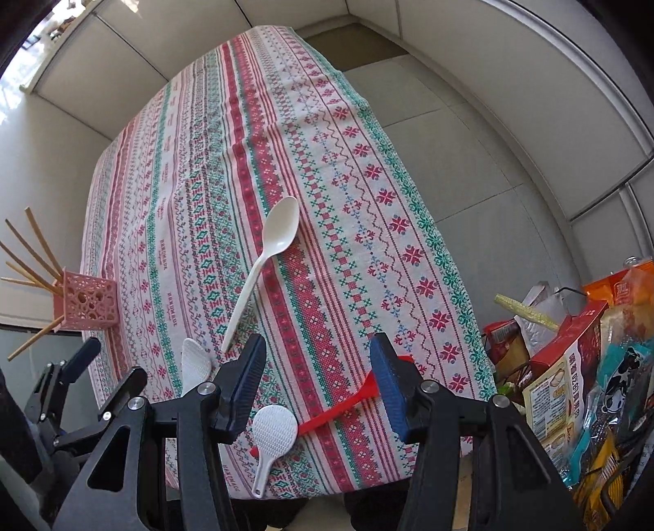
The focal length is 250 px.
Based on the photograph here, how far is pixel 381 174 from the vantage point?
0.702ft

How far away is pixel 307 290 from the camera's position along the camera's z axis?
21.9 centimetres

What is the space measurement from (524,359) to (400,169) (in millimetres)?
356

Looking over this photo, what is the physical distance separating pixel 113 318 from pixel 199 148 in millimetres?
282

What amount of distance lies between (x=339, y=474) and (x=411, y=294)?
7.16 inches

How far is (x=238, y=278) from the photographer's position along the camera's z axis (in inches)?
9.36

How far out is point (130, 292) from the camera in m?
0.286

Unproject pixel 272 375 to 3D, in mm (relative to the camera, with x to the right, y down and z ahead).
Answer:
(-43, 92, 216)

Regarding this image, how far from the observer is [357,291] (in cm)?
20.7

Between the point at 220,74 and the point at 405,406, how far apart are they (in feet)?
1.744

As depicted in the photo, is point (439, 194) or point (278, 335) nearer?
point (278, 335)

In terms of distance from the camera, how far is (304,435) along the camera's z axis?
0.199 m

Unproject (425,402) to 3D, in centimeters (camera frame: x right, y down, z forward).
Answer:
(3.5, 4.2, 7.0)

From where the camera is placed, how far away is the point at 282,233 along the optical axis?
22.1cm

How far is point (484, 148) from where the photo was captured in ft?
1.597

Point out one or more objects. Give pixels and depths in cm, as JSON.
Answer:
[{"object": "smaller paddle", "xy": [271, 437], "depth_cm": 19.7}, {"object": "red spoon", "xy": [351, 402], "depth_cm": 18.5}]

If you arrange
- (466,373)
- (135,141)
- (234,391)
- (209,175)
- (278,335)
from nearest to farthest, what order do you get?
(234,391), (466,373), (278,335), (209,175), (135,141)

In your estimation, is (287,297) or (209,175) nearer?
(287,297)
